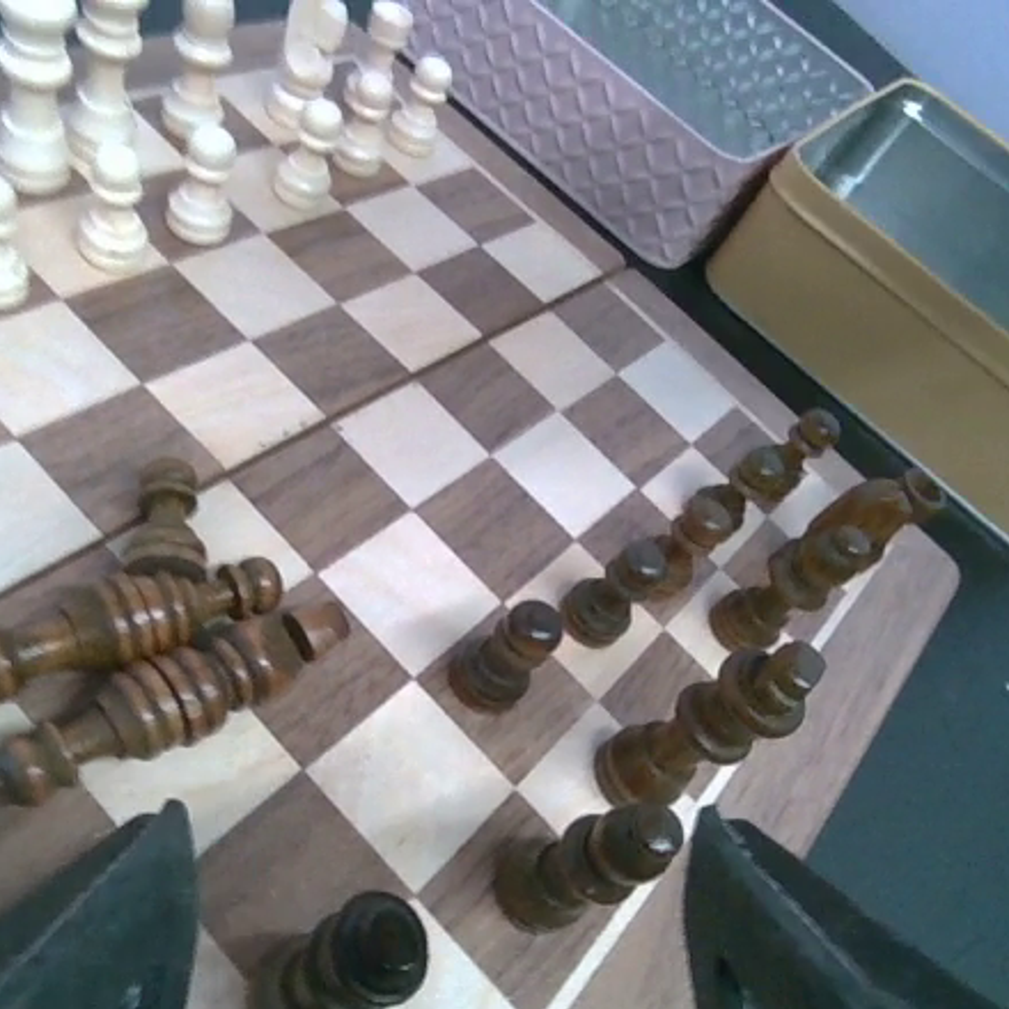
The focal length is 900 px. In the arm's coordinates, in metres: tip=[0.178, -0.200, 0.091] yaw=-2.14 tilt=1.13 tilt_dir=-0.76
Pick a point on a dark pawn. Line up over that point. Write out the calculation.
Dark pawn: pixel (335, 975)
Going straight down, the gripper lands at: (393, 909)
Gap right in the image ≈ -0.004 m
Gap up in the image ≈ -0.006 m
Image right, in the arm's axes = (cos(yaw), sin(yaw)) = (cos(-2.14), sin(-2.14)) = (-0.539, -0.842)
Image up, in the arm's axes = (-sin(yaw), cos(yaw)) = (0.842, -0.539)
Move = gap right × image right + gap up × image up = -0.004 × (-0.539, -0.842) + (-0.006) × (0.842, -0.539) = (-0.003, 0.007) m
New position = tip + move = (0.178, -0.200) + (-0.003, 0.007) = (0.175, -0.193) m
Length of the move = √((-0.003)² + 0.007²) = 0.008 m
Lined up before the move (within 0.02 m)? 0.008 < 0.02, so yes
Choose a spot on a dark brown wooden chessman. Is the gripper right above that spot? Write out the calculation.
Dark brown wooden chessman: pixel (753, 700)
Going straight down, the gripper lands at: (393, 909)
Gap right in the image ≈ 0.063 m
Gap up in the image ≈ 0.041 m
Image right, in the arm's axes = (cos(yaw), sin(yaw)) = (cos(-2.14), sin(-2.14)) = (-0.539, -0.842)
Image up, in the arm's axes = (-sin(yaw), cos(yaw)) = (0.842, -0.539)
Move = gap right × image right + gap up × image up = 0.063 × (-0.539, -0.842) + 0.041 × (0.842, -0.539) = (0.001, -0.075) m
New position = tip + move = (0.178, -0.200) + (0.001, -0.075) = (0.179, -0.275) m
Length of the move = √(0.001² + (-0.075)²) = 0.075 m
Lined up (within 0.02 m)? 0.075 ≥ 0.02, so no
